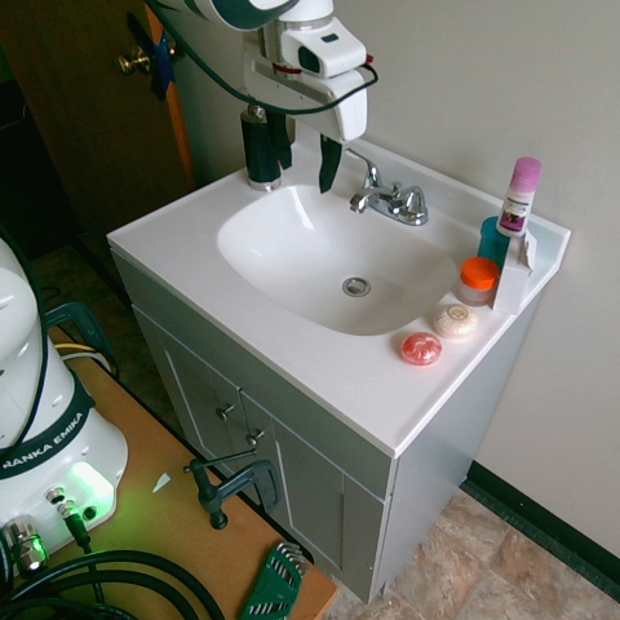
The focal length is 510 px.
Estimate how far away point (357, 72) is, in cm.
56.4
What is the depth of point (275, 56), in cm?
56.5
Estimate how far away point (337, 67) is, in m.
0.538
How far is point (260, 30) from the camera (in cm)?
56.1
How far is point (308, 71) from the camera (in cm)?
56.1
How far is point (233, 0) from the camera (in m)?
0.448
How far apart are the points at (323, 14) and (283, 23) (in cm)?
4.4
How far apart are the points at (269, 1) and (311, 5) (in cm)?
8.1
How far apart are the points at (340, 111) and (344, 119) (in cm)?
0.9
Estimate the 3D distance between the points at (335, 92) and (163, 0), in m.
0.188
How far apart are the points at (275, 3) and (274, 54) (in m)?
0.096
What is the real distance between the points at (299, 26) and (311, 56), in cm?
3.4
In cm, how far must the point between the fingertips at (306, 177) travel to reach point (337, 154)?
8.1
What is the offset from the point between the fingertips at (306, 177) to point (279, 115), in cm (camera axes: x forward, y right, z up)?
-4.2, -3.1, 7.2
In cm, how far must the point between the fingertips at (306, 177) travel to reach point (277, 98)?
11.3
